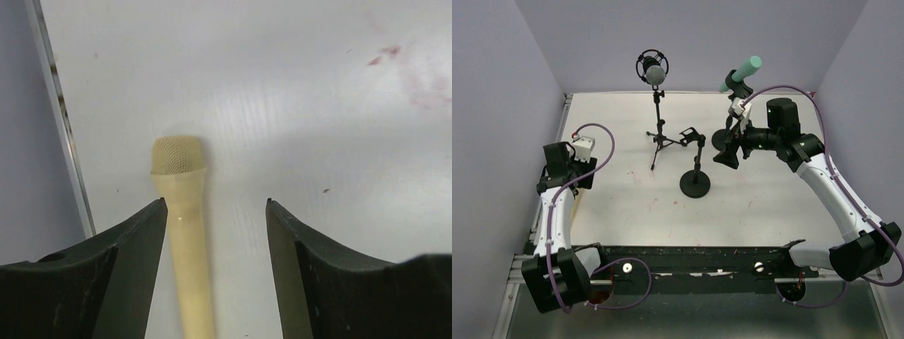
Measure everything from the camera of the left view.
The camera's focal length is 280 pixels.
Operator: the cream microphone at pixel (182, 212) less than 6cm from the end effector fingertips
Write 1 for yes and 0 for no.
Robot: 0
